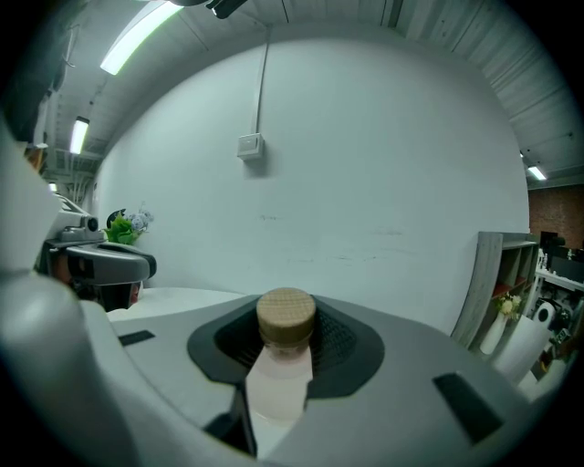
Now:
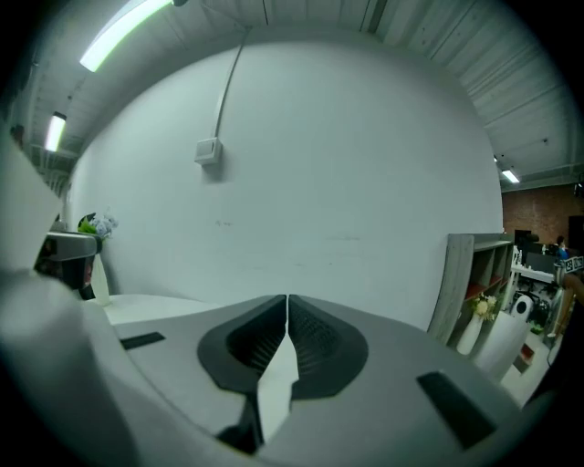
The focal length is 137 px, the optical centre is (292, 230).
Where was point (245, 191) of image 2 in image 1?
[289, 186]
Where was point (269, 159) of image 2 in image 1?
[313, 155]
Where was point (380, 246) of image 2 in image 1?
[417, 242]
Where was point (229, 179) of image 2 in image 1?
[271, 174]
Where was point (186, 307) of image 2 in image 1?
[225, 300]
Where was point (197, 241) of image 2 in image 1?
[239, 235]
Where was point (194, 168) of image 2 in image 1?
[236, 163]
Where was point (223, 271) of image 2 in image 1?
[265, 264]
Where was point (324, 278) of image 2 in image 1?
[365, 273]
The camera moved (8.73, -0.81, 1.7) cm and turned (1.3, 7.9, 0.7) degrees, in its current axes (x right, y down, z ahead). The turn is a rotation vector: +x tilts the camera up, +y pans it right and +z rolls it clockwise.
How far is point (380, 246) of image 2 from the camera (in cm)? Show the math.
In image 1: (417, 242)
Lens distortion: too large to triangulate
Estimated depth ≈ 43.7 cm
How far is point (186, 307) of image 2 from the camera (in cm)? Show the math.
In image 1: (225, 300)
Lens distortion: too large to triangulate
Estimated depth ≈ 41.3 cm
